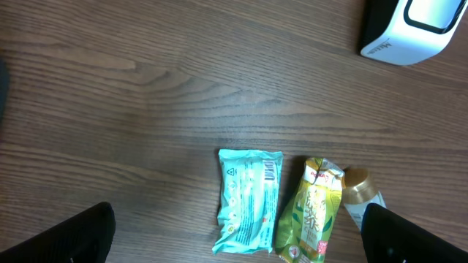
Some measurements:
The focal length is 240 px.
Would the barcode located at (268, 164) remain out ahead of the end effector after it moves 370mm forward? no
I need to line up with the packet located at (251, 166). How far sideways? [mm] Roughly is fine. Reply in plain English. It's 19mm right.
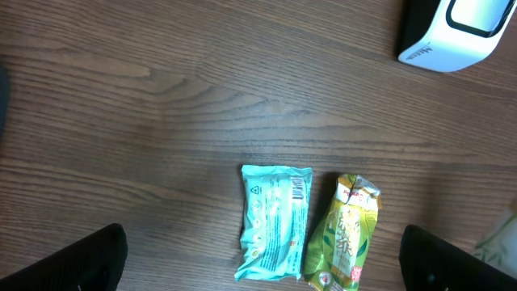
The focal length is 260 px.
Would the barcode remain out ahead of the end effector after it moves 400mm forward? no
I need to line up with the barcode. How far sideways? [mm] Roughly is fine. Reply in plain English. It's 42mm right.
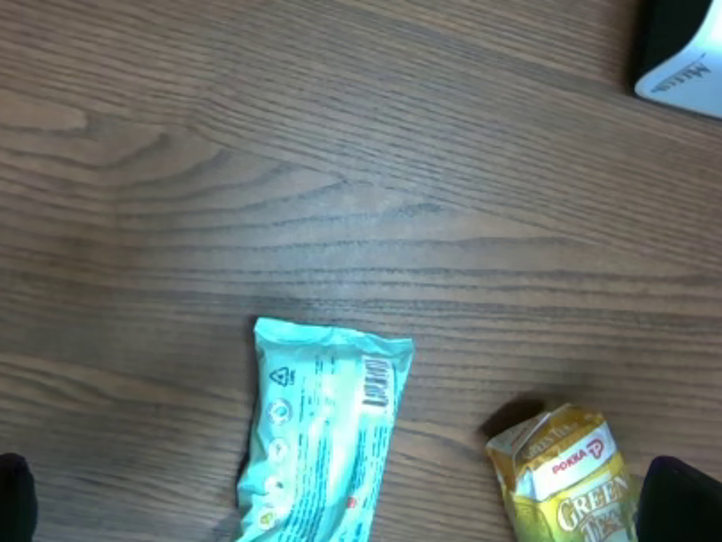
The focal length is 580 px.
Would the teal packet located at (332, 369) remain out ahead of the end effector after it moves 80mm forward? yes
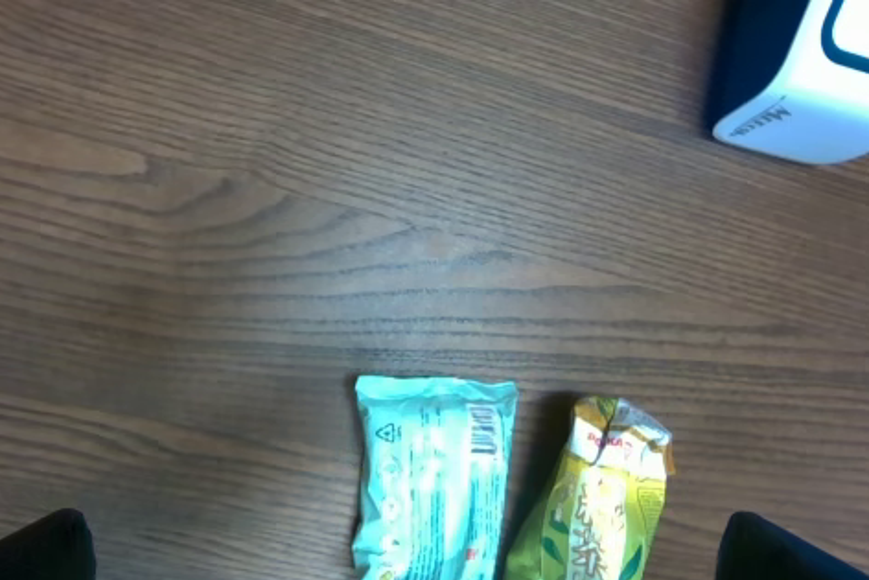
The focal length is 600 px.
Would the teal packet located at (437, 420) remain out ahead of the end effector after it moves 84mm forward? yes
